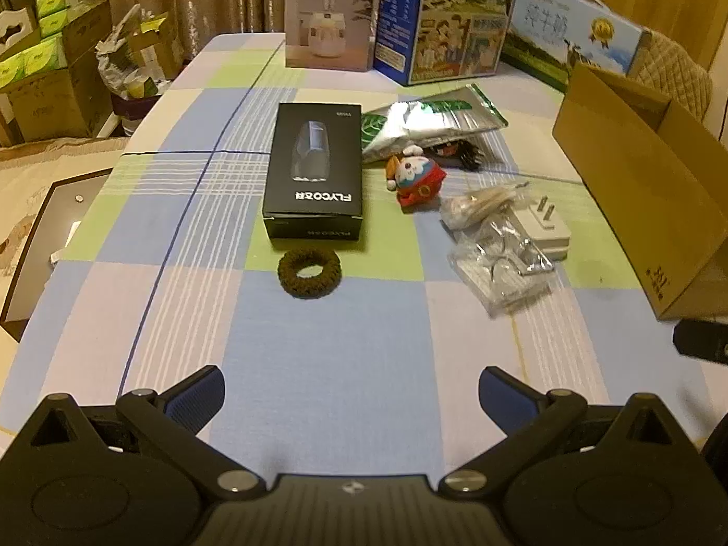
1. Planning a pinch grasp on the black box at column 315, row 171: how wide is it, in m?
0.077 m.
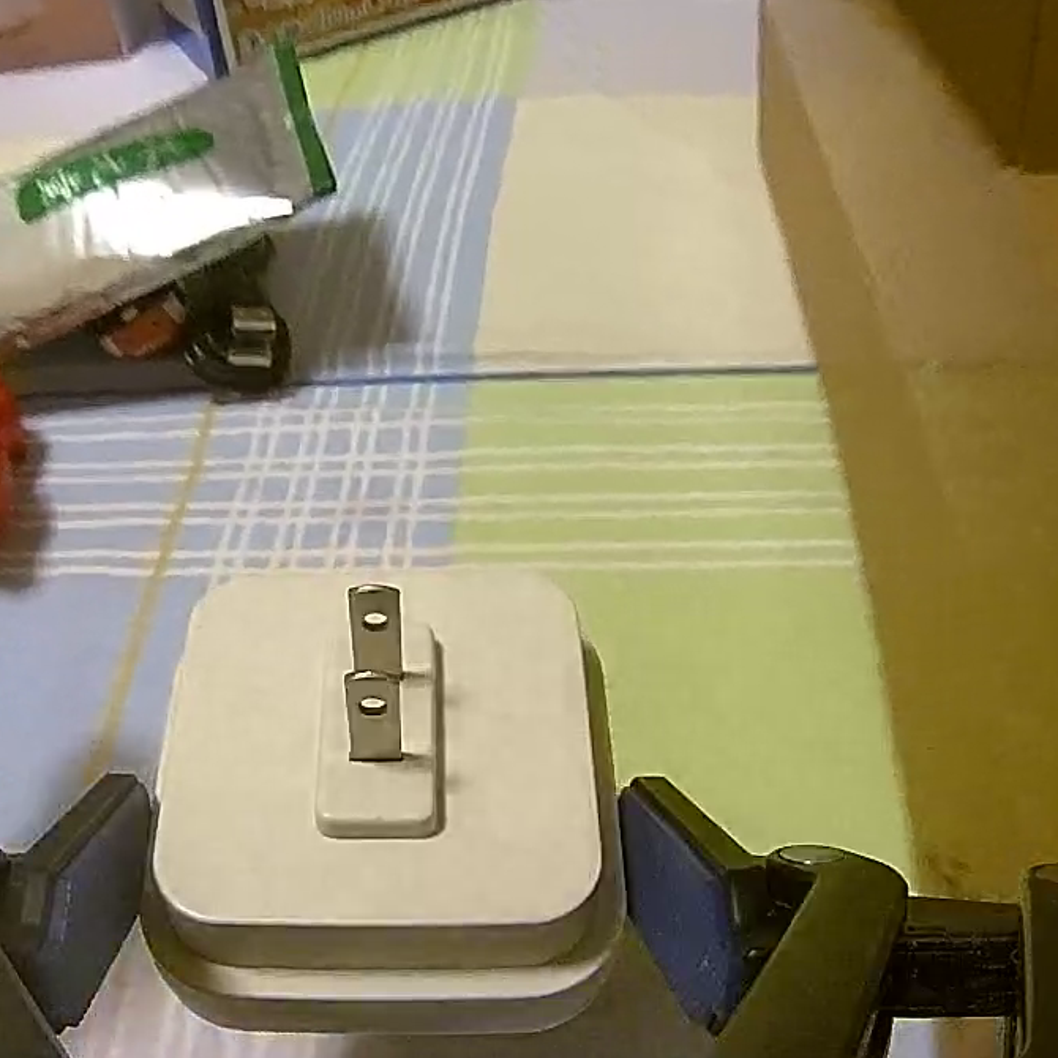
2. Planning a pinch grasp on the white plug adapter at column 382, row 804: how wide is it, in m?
0.050 m.
